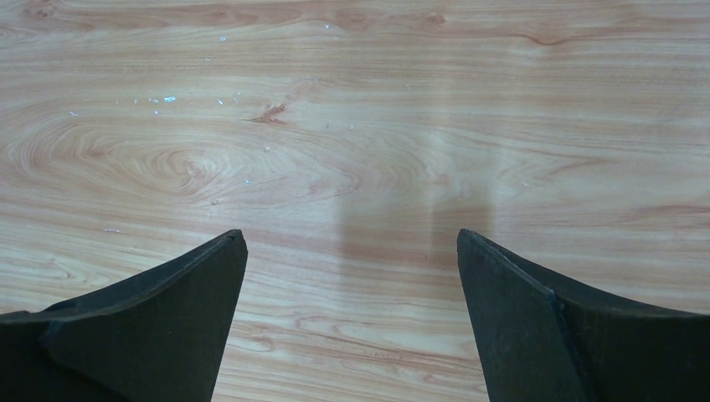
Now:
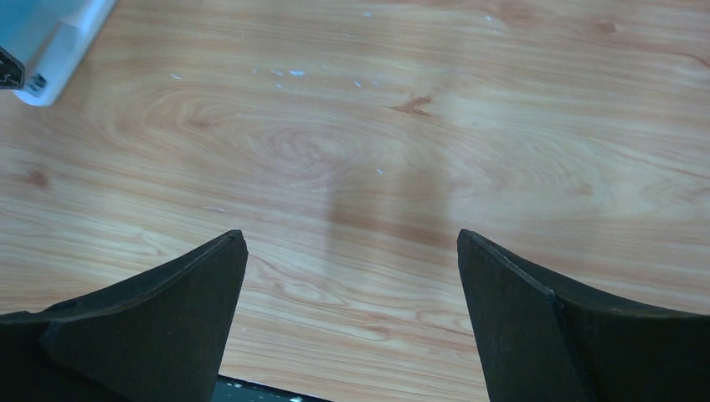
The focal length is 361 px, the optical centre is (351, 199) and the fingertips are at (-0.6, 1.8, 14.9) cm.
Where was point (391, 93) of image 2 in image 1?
[250, 106]
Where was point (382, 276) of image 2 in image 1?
[260, 285]
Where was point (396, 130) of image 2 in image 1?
[257, 140]
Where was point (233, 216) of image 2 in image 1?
[128, 236]
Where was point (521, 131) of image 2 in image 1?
[371, 127]
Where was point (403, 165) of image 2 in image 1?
[268, 173]
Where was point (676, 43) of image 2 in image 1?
[505, 26]
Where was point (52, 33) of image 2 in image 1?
out of view
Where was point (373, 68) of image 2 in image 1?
[233, 86]
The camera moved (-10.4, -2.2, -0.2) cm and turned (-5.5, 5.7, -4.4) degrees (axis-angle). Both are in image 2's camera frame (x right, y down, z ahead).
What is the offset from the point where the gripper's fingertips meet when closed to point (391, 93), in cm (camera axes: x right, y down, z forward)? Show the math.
Match in image 1: (250, 106)
Lens distortion: small
Without the rotation = (250, 106) rotated by (5.5, -5.7, 4.4) degrees = (216, 55)
Disparity in x = 216 - 391 = -175 px
Pixels from centre = 216 - 351 = -135 px
Depth = (focal length * move right - pixels from centre * move ahead) / disparity = (361 * (-10.4) - (-135) * (-0.2)) / (-175) = (-3754.4 - 27) / (-175) = -3781.4 / (-175) = 21.6 cm
Right of the camera = (x - centre x) * depth / focal length = (391 - 351) * 21.6 / 361 = 2.4 cm
Down from the camera = (y - centre y) * depth / focal length = (93 - 199) * 21.6 / 361 = -6.3 cm
From the fingertips = (right, down, depth) - fingertips = (2.4, -6.3, 21.6) - (-0.6, 1.8, 14.9) = (3.0, -8.1, 6.7) cm
Between the fingers? no
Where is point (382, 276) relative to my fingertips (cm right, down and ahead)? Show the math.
Match in image 1: (260, 285)
Lens distortion: small
Without the rotation = (260, 285) rotated by (5.5, -5.7, 4.4) degrees = (217, 243)
Disparity in x = 217 - 382 = -165 px
Pixels from centre = 217 - 351 = -134 px
Depth = (focal length * move right - pixels from centre * move ahead) / disparity = (361 * (-10.4) - (-134) * (-0.2)) / (-165) = (-3754.4 - 26.8) / (-165) = -3781.2 / (-165) = 22.9 cm
Right of the camera = (x - centre x) * depth / focal length = (382 - 351) * 22.9 / 361 = 2.0 cm
Down from the camera = (y - centre y) * depth / focal length = (276 - 199) * 22.9 / 361 = 4.9 cm
From the fingertips = (right, down, depth) - fingertips = (2.0, 4.9, 22.9) - (-0.6, 1.8, 14.9) = (2.6, 3.1, 8.0) cm
Between the fingers? no
